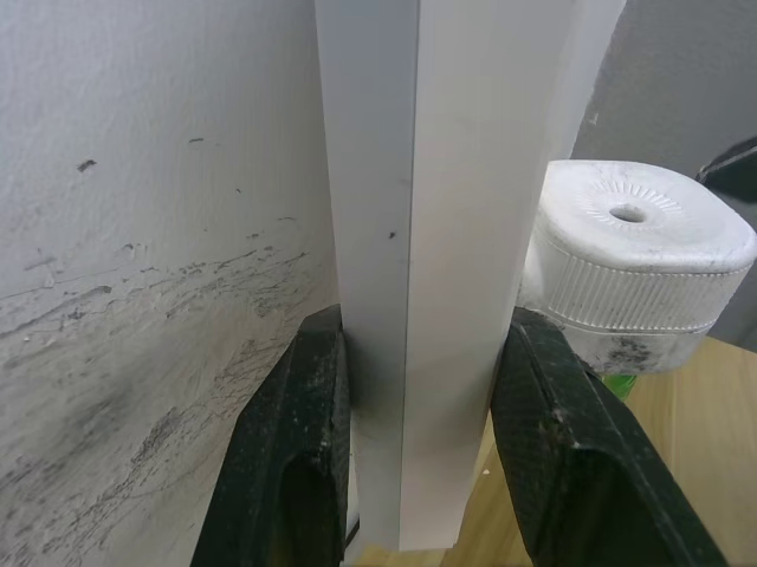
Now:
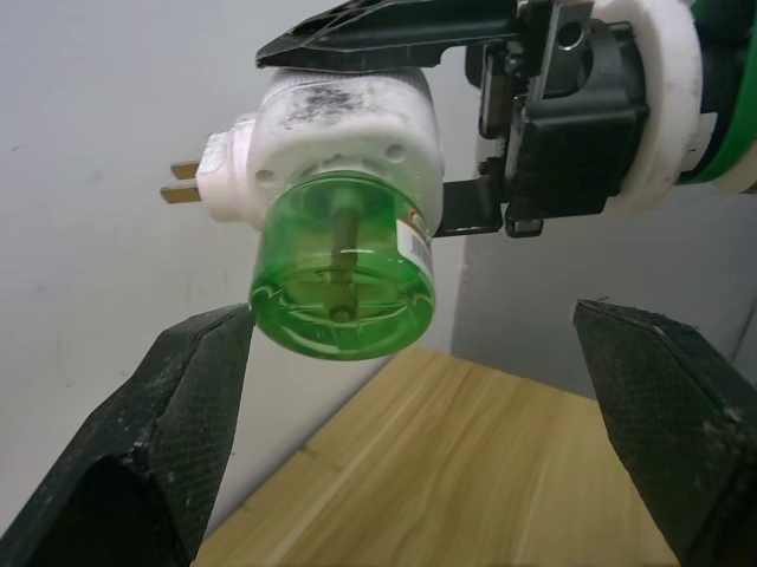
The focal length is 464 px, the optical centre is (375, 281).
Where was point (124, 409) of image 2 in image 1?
on the gripper
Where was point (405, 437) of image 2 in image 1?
hidden
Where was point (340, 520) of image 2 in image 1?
hidden
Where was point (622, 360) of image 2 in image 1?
on the gripper
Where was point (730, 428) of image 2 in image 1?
on the gripper
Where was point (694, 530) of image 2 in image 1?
on the gripper
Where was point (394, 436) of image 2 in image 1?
hidden
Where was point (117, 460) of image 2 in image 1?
on the gripper
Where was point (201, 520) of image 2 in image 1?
on the gripper
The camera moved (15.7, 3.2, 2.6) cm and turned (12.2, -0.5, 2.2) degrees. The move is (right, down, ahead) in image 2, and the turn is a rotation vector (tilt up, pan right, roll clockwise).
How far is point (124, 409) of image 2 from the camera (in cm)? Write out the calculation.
In image 1: it moves with the camera, so can't triangulate
Depth by eye ~ 6.3 cm
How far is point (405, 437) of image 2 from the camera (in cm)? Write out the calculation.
In image 1: hidden, so can't triangulate
Depth by eye ~ 43.4 cm
